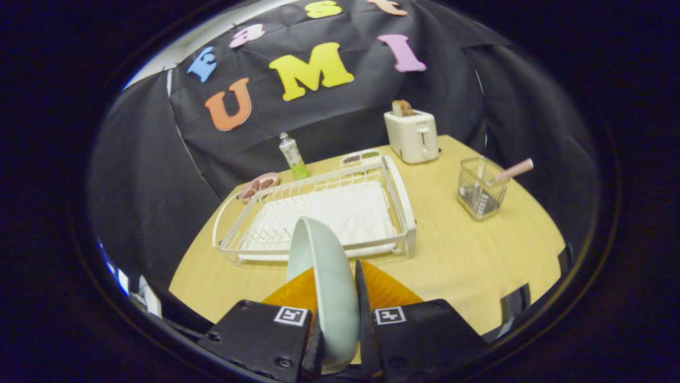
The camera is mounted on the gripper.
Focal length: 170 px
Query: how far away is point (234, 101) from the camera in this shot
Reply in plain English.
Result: The distance from the camera to point (234, 101) comes out to 23.1 in.
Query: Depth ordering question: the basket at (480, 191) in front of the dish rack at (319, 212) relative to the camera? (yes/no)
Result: yes
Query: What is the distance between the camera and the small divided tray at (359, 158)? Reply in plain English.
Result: From where the picture was taken, the small divided tray at (359, 158) is about 27.6 in away.
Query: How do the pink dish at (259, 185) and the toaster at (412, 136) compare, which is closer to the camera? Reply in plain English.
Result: In the depth comparison of the pink dish at (259, 185) and the toaster at (412, 136), the closer one is the toaster.
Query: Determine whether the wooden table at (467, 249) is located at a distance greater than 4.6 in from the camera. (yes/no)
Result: yes
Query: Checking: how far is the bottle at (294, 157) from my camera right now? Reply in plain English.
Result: In camera coordinates, the bottle at (294, 157) has a depth of 22.2 in.
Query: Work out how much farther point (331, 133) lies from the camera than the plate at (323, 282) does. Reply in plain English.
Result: Subtracting the depth of the plate at (323, 282) from that of point (331, 133) gives 25.3 in.
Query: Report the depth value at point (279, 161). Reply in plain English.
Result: The camera is separated from point (279, 161) by 31.9 in.
